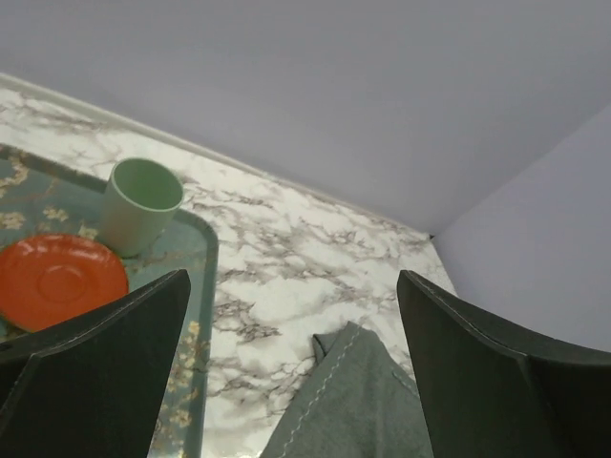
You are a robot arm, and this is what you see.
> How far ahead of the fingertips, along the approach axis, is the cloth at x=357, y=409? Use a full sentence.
Projected onto the approach axis, the distance from the fingertips to the cloth comes to 6.5 cm.
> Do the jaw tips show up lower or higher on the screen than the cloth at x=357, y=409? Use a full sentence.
In the camera image, the jaw tips appear higher than the cloth at x=357, y=409.
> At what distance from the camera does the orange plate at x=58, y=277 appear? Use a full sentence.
Measured from the camera, the orange plate is 37.5 cm away.
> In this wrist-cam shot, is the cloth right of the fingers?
yes
